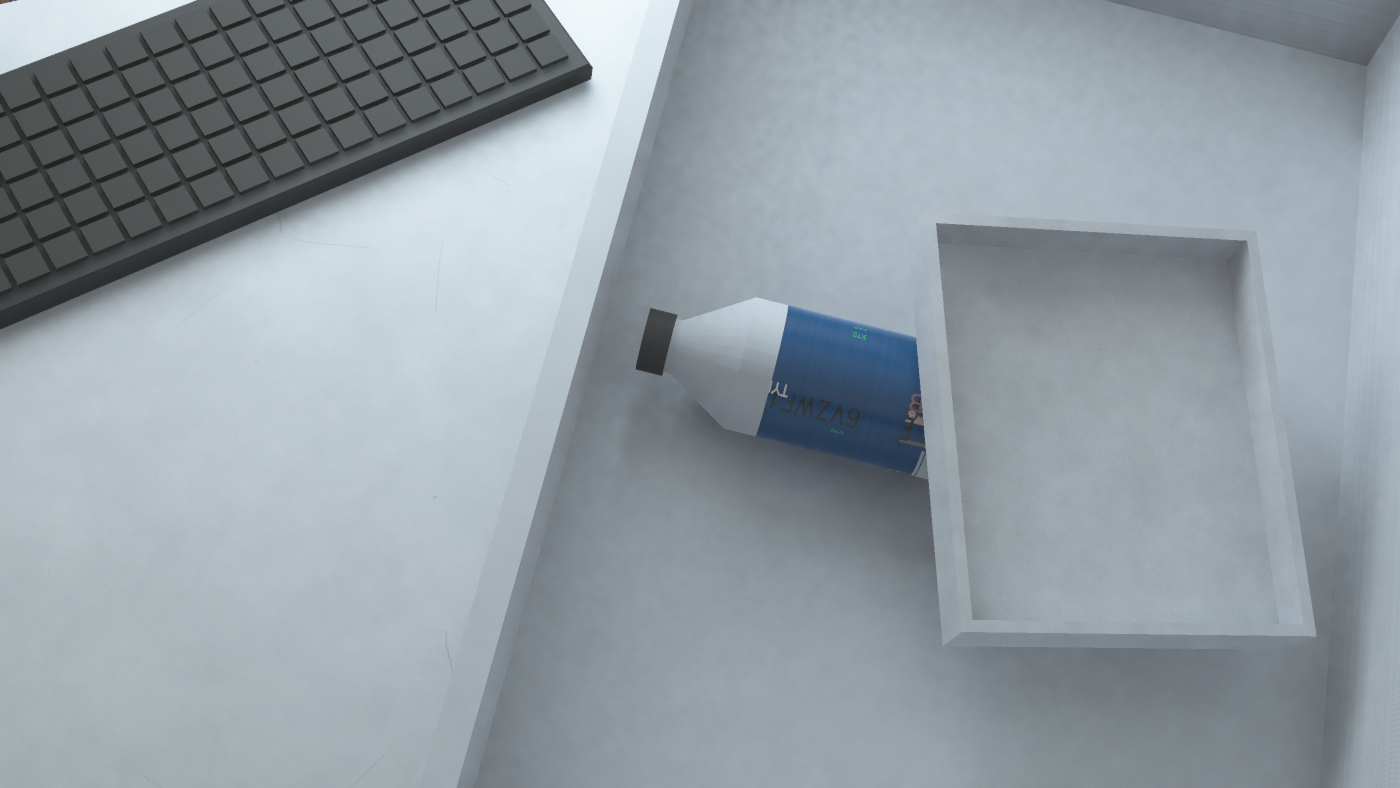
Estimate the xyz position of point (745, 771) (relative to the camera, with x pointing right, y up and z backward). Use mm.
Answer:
(20, -167, -950)

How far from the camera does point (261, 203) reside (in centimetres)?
105.2

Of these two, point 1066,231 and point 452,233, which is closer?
point 1066,231

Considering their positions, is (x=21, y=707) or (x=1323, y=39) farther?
(x=1323, y=39)

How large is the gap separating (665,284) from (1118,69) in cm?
29.5

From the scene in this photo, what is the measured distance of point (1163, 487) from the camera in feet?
3.242

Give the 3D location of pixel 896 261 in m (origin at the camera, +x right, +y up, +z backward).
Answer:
(0.100, 0.068, -1.095)

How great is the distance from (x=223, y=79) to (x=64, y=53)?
0.265 feet

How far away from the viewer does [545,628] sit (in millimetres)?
972

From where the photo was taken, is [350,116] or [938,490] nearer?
[938,490]

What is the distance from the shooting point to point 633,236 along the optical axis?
1.082 meters

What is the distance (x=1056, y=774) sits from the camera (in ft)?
3.178

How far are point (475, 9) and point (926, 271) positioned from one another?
300 millimetres

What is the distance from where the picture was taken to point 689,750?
952 mm

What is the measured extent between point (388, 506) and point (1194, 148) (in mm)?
478

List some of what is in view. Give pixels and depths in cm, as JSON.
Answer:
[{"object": "keyboard", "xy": [241, 122], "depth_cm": 107.0}, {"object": "bottle", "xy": [798, 379], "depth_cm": 98.4}]

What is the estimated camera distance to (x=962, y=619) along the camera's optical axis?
91.9 centimetres

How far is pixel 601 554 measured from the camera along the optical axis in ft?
3.259
